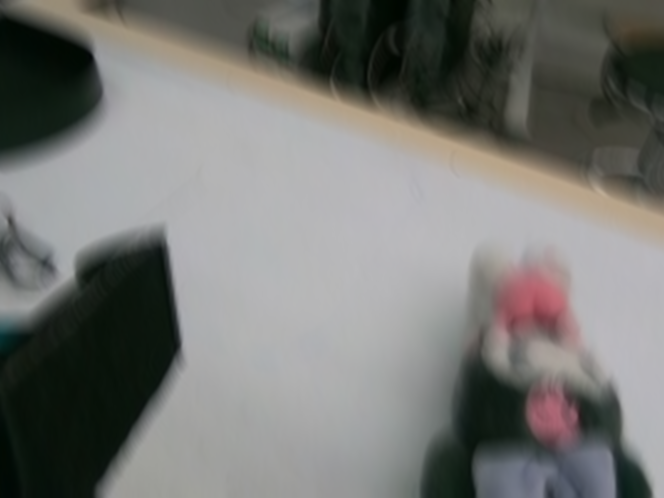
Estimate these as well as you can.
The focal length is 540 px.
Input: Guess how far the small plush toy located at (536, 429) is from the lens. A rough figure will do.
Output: Somewhere near 18 cm.
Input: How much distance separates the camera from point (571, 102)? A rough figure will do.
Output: It's 175 cm away.
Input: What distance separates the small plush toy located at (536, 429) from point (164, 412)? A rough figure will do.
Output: Approximately 15 cm.
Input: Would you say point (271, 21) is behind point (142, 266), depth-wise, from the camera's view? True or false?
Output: True.
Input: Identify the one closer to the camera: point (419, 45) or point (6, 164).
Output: The closer one is point (6, 164).
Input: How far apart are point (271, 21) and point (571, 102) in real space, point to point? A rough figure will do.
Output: They're about 104 cm apart.
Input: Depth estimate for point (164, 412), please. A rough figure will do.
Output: The camera is 24 cm from point (164, 412).
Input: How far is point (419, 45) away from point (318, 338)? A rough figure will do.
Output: I'd say 158 cm.
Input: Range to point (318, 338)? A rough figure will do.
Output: The camera is 27 cm from point (318, 338).
